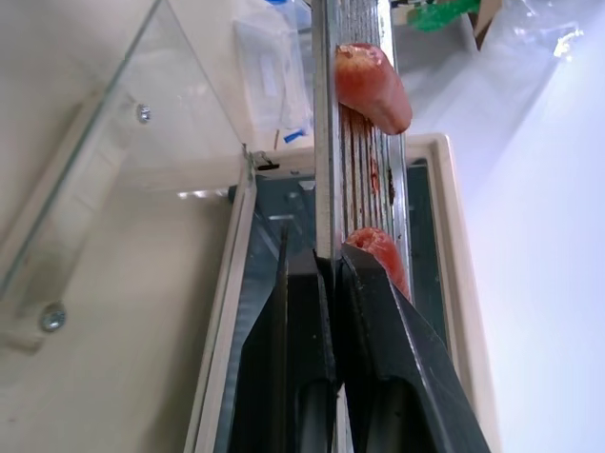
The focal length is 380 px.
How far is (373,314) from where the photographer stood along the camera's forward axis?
65mm

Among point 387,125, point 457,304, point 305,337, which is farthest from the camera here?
point 457,304

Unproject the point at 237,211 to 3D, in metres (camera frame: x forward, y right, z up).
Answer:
(0.294, -0.051, 0.012)

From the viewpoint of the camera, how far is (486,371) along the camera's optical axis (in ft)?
0.680

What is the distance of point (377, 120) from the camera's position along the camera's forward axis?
134 millimetres

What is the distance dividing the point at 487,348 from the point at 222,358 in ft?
0.528

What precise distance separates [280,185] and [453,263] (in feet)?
0.532

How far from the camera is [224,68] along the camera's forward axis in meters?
0.380

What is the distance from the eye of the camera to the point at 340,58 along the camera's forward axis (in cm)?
10.1

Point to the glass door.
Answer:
[122, 179]

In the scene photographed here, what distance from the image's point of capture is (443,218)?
0.257 m

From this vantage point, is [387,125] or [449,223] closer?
[387,125]

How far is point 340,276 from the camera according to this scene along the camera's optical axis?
7.8 centimetres

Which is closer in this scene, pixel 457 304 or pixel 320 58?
pixel 320 58

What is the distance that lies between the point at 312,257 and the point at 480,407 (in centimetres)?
17.4

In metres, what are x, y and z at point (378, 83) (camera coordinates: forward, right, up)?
(0.110, 0.022, 0.042)

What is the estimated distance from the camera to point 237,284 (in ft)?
0.898

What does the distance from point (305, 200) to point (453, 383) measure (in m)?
0.294
